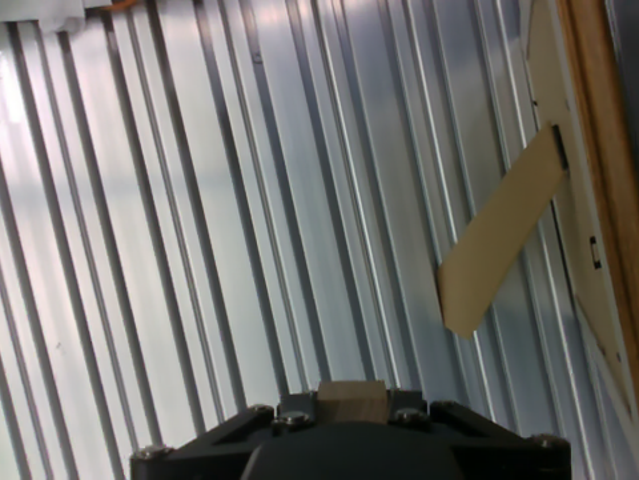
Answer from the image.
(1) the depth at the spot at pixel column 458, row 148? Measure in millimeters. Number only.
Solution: 538
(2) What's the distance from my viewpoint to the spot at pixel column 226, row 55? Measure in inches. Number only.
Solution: 21.1
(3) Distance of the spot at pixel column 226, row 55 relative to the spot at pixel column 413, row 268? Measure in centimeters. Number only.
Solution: 25.1
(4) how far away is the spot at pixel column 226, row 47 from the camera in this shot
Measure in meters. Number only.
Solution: 0.535
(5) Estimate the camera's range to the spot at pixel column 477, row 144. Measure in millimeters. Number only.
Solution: 536
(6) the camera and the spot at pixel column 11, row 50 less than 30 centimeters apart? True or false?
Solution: false
